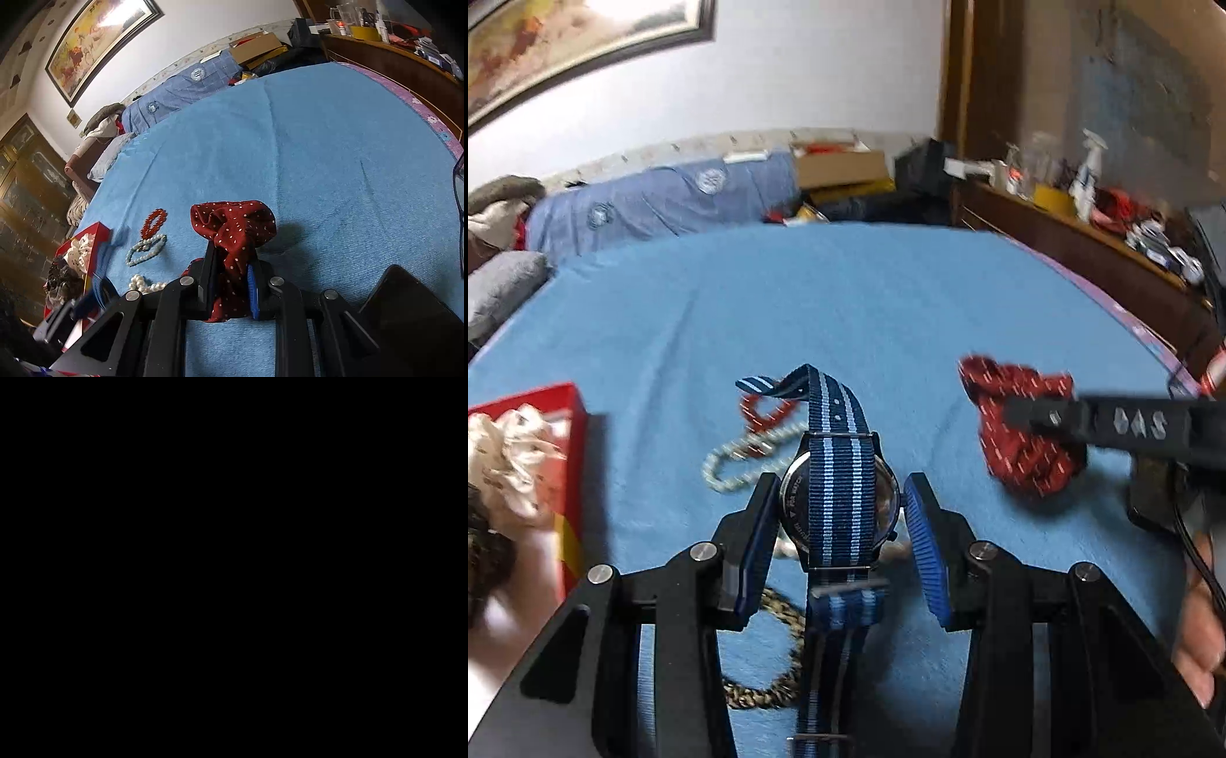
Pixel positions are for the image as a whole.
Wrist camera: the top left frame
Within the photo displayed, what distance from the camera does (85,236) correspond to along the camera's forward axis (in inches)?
10.06

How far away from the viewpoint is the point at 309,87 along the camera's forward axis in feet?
0.97

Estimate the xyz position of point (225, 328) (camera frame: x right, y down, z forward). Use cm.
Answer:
(-0.2, 10.6, 12.1)

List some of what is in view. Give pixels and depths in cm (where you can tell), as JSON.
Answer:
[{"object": "red polka-dot scrunchie", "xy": [235, 224], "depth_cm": 11.4}, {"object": "red bead bracelet", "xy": [154, 222]}, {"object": "white pearl strand", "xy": [145, 286]}, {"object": "dark phone", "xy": [406, 304]}, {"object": "pale bead bracelet", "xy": [146, 250]}]

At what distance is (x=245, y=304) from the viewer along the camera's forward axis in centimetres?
9.1

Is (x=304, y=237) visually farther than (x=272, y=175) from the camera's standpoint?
No

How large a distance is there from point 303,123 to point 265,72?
937 millimetres

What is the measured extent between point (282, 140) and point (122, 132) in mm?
2108

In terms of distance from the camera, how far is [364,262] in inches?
4.13

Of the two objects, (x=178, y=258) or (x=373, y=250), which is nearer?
(x=373, y=250)

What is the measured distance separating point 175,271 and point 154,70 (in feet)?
6.62

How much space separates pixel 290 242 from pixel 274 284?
7.9cm

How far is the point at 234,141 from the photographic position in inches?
10.92

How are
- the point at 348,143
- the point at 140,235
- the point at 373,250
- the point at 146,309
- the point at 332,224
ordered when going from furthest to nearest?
the point at 140,235
the point at 348,143
the point at 332,224
the point at 373,250
the point at 146,309

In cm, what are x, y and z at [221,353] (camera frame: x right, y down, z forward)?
(-0.6, 12.6, 10.7)

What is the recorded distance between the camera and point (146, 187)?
31.9 cm

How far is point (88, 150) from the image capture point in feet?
4.54

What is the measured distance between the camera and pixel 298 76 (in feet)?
1.16
